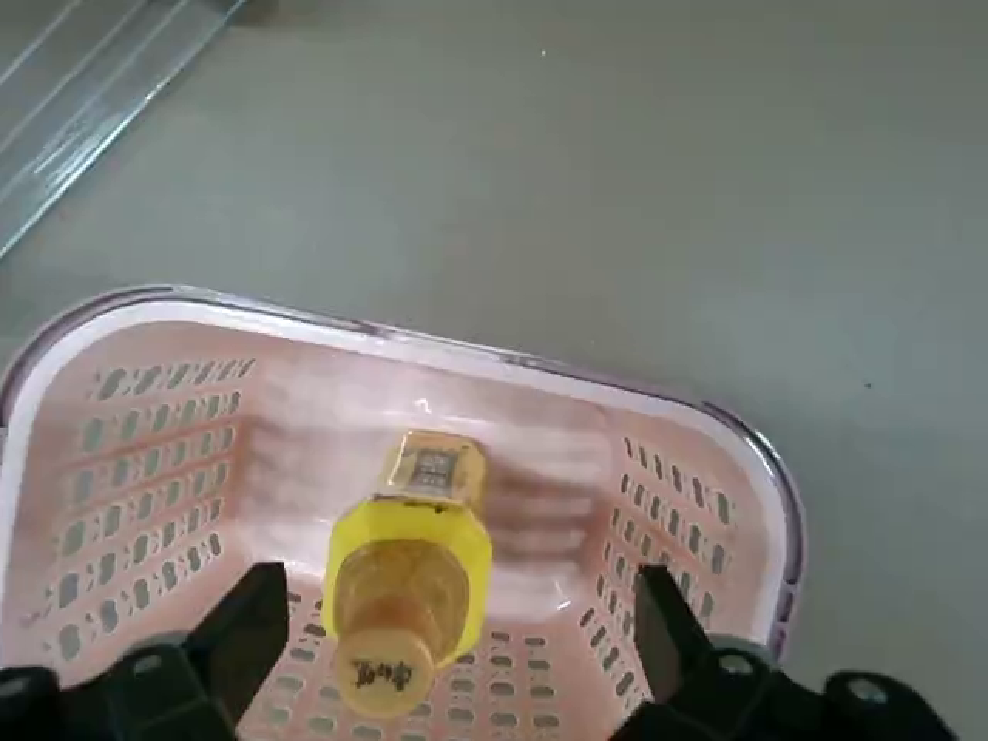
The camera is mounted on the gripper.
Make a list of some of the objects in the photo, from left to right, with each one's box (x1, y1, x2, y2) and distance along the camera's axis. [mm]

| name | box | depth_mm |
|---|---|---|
| pink plastic basket | [0, 289, 804, 741] | 289 |
| clear plastic container | [0, 0, 244, 259] | 354 |
| yellow plastic bottle | [323, 431, 492, 718] | 194 |

